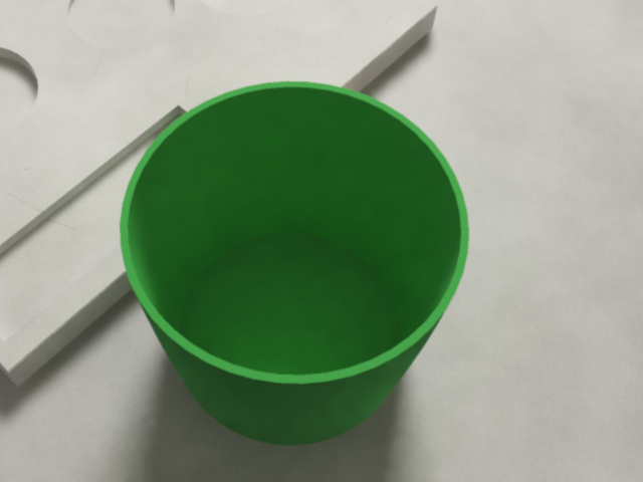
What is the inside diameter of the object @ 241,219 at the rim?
About 0.089 metres.

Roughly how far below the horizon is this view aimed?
About 61°.

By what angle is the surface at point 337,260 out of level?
About 0°.

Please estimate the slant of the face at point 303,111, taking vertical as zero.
About 3°.

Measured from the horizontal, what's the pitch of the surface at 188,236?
About 84°.

